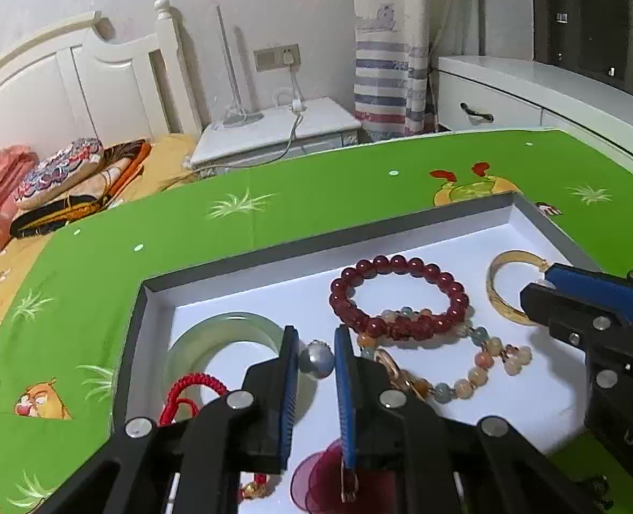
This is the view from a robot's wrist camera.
Input: Can you tell how far the point at column 51, row 178 is from the camera?
[1] 52.5in [2] 16.5in [3] 29.4in
Output: 3
Input: Could you estimate how far the point at column 108, row 322 is from the camera?
[1] 8.8in [2] 5.5in
Output: 1
Input: Depth ordering question: the point at column 521, row 46 in front of the point at column 175, row 199 relative to the camera?
[1] No [2] Yes
Output: 1
